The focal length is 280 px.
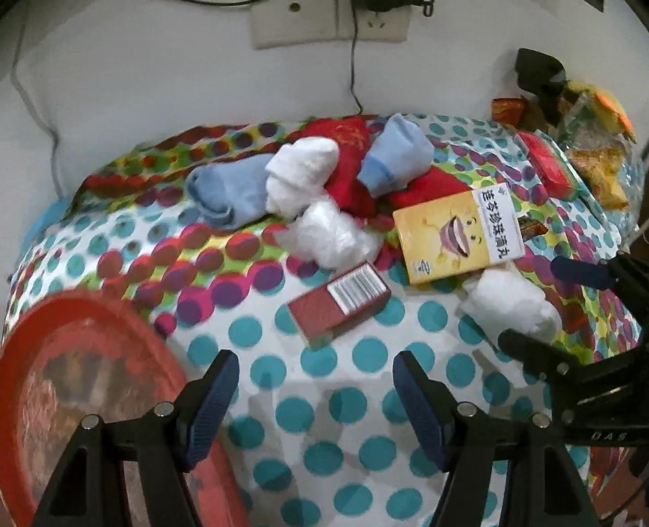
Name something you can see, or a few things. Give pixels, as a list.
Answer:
- red plate (51, 351)

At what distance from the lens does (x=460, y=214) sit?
0.164m

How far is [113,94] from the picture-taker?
18.6 centimetres

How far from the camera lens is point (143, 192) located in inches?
10.01

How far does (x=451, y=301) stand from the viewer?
196 millimetres

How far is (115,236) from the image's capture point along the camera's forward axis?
224 mm

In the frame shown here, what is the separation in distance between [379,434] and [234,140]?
1.069ft

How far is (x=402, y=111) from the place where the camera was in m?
0.325

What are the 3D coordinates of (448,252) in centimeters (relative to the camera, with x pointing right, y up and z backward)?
(8.2, 0.8, -16.9)

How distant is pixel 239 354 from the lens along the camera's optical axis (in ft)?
0.577

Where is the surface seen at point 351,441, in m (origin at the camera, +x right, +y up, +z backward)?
(0.018, -0.111, -0.146)

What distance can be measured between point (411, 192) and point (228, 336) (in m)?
0.181

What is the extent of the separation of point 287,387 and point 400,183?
170 mm

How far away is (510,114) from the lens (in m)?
0.340

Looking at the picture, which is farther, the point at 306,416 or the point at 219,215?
the point at 219,215

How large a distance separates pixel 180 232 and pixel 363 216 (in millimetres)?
169

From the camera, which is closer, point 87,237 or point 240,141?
point 87,237

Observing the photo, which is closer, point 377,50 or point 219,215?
point 219,215
